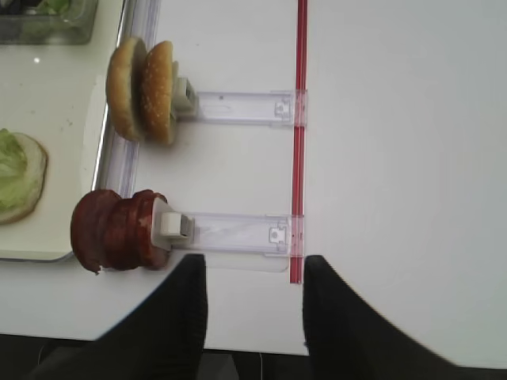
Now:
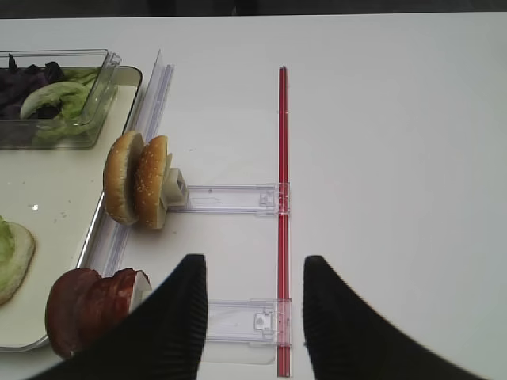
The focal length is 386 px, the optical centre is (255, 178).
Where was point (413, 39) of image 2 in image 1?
out of view
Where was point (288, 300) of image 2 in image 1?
[302, 216]
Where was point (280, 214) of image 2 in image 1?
[297, 125]
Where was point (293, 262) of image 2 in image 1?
[308, 177]
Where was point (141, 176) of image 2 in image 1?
[147, 93]
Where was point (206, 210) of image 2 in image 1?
[218, 120]
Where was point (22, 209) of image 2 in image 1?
[25, 116]
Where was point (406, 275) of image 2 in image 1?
[421, 192]
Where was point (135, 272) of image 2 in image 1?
[153, 198]
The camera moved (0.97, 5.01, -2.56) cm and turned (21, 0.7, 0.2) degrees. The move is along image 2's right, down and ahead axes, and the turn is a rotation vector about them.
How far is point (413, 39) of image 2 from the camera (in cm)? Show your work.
Match in image 1: out of view, so can't triangulate
Estimated depth ≈ 58.1 cm
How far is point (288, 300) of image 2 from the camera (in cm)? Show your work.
Match in image 1: (302, 216)
Lens distortion: small
Corrected for the turn = (302, 216) rotated by (-21, -0.7, -0.2) degrees = (303, 371)
Disparity in y = 371 - 300 = 71 px
Pixels from centre = 371 - 178 = 193 px
Depth = (focal length · move down - pixels from centre · move ahead) / disparity = (386 · 5.01 - 193 · (-2.56)) / 71 = (1933.86 - (-494.08)) / 71 = 2427.94 / 71 = 34.2 cm
